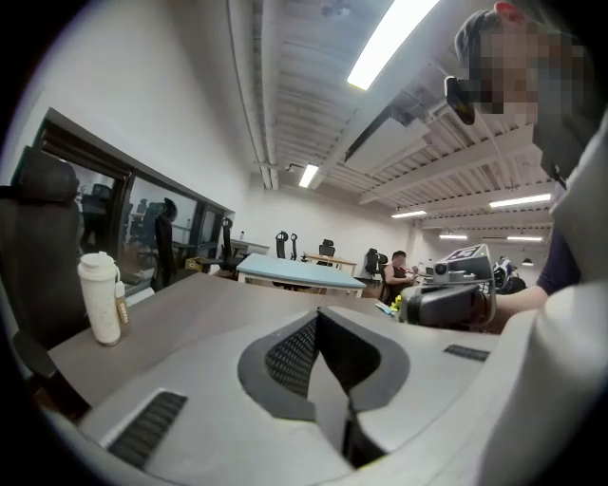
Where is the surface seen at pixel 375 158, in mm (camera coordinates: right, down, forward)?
(958, -1284, 2064)

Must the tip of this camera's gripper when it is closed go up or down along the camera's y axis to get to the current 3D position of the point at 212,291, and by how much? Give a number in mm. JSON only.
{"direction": "down", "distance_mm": 194}

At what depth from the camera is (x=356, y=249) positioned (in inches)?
185.91

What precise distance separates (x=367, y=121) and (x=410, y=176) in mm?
1743

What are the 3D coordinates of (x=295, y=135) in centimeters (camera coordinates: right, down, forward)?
(-38.8, -190.2, 233.4)

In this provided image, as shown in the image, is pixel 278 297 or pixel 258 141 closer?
pixel 278 297

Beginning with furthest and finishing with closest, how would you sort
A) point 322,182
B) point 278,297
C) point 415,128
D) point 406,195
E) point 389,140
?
1. point 322,182
2. point 406,195
3. point 389,140
4. point 415,128
5. point 278,297

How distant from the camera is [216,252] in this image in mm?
3007

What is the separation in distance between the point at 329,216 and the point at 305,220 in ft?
2.503

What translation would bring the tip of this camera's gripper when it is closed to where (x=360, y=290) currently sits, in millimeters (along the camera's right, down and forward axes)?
(425, 484, 1222)

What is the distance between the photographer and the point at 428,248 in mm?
5007

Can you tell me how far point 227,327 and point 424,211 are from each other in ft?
13.694

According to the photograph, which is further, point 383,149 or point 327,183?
point 327,183

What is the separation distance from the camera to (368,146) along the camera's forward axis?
6.097 feet

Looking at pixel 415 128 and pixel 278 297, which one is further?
pixel 415 128

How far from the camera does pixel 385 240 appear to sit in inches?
196.11

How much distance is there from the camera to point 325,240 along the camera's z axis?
393.4cm

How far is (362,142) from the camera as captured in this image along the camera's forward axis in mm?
1884

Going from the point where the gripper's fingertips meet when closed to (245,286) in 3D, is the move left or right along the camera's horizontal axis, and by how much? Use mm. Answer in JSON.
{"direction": "left", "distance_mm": 396}

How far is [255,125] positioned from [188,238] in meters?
2.073

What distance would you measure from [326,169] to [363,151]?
1.052 meters

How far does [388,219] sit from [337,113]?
13.855 ft

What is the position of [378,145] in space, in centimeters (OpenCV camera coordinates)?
(89.2, -131.8, 177.0)

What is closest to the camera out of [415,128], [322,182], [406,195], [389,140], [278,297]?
[278,297]

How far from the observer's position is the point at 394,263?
6.793 feet

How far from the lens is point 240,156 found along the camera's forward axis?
98.58 inches

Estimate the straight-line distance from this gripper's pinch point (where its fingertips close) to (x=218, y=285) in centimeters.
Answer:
74.3
